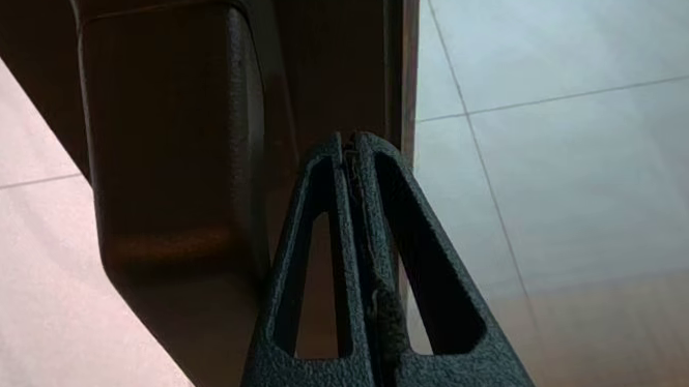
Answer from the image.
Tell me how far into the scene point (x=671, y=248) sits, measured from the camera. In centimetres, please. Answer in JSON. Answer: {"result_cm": 124.9}
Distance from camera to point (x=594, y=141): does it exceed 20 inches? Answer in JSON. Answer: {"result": true}
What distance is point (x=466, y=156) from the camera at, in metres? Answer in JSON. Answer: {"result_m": 1.303}
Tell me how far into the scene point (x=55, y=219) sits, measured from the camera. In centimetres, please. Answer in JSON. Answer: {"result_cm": 131.7}
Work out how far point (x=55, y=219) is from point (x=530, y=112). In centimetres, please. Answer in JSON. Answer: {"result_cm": 98.0}
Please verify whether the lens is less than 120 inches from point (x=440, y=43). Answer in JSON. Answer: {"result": true}
